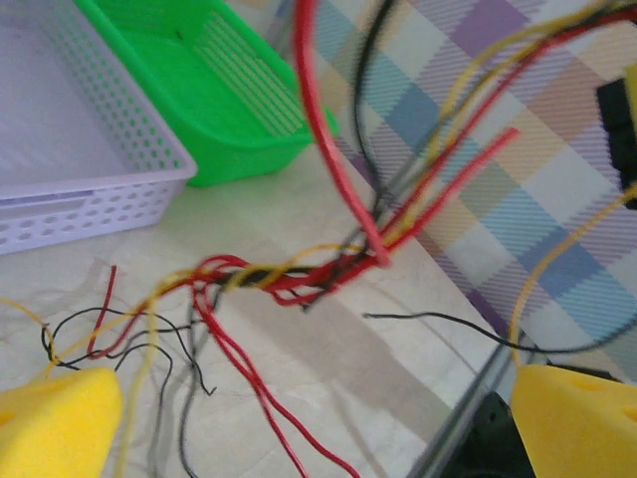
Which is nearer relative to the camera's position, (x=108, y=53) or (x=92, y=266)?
(x=92, y=266)

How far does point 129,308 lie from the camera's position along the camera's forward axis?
1.032 feet

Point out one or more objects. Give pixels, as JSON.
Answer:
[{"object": "cables", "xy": [279, 276]}]

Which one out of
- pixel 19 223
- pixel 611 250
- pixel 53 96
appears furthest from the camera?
pixel 611 250

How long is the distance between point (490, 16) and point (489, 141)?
0.194m

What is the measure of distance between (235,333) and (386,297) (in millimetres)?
235

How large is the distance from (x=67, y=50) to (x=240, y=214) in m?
0.263

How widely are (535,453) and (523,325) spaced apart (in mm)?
667

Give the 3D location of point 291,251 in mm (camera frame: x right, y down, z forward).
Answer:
(-26, 13, 471)

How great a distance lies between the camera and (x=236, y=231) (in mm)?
441

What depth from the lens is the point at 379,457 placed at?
352 millimetres

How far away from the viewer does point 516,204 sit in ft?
2.105

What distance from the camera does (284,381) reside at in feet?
1.148

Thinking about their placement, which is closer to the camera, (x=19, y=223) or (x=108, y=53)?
(x=19, y=223)

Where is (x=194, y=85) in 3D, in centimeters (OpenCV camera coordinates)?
(-17.9, -23.4, 58.7)

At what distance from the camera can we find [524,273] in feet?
2.141

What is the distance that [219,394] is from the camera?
0.310 meters

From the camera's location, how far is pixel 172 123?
1.204ft
